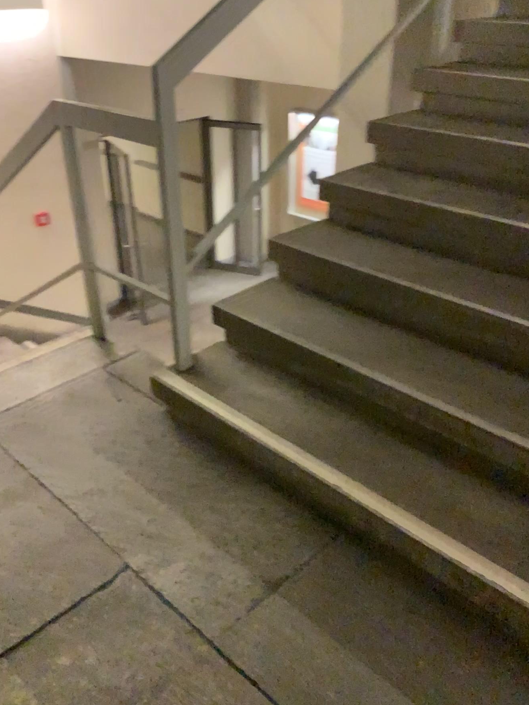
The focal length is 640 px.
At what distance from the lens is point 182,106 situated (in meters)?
3.98

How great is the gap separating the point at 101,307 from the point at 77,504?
3.03 ft

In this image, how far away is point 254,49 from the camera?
15.0 feet

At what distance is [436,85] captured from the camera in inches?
103

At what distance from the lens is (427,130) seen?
237 cm

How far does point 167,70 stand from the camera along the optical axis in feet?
5.56

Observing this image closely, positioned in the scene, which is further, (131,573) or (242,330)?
(242,330)

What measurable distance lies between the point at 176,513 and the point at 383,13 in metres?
3.08

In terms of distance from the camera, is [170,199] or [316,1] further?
[316,1]

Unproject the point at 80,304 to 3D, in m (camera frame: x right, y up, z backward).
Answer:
(-0.89, 0.23, -3.08)

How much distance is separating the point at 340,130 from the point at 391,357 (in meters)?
2.54

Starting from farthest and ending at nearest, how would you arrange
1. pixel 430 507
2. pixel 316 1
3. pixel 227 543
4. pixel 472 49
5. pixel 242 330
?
pixel 316 1, pixel 472 49, pixel 242 330, pixel 227 543, pixel 430 507

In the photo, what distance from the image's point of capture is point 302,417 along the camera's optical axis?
193 centimetres

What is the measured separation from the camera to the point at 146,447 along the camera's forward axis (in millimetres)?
2054

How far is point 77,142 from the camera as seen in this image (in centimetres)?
228

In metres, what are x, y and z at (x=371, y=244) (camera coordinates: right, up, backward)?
(0.38, 0.39, -2.31)

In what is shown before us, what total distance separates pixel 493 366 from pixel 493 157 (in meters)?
0.80

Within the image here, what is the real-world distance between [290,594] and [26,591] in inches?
25.5

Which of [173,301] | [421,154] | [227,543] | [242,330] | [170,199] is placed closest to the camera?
[227,543]

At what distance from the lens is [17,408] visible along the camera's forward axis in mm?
2250

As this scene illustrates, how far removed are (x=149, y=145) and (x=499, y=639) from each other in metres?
1.69

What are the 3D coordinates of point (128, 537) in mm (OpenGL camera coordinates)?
(-366, -498, -1731)

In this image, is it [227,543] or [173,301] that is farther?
[173,301]
